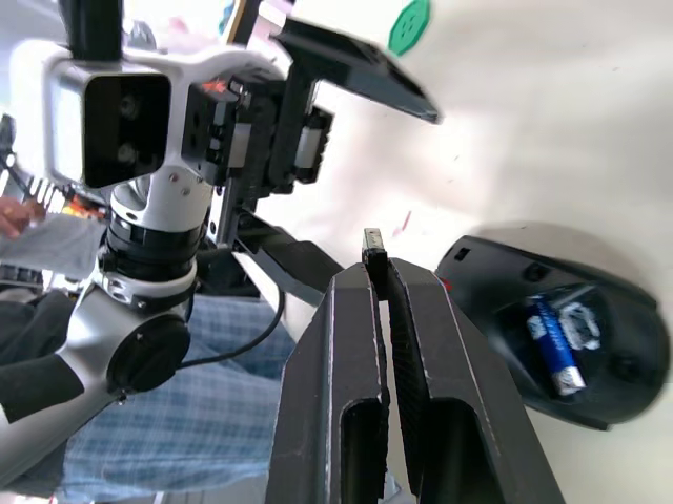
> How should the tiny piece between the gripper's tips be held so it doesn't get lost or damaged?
Hold it gently but steadily, since it is small and could slip out or be crushed.
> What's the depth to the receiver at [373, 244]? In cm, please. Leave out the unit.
10.1
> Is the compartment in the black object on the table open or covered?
It is open, with its inside exposed.
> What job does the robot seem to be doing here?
Handling a wireless mouse's small receiver
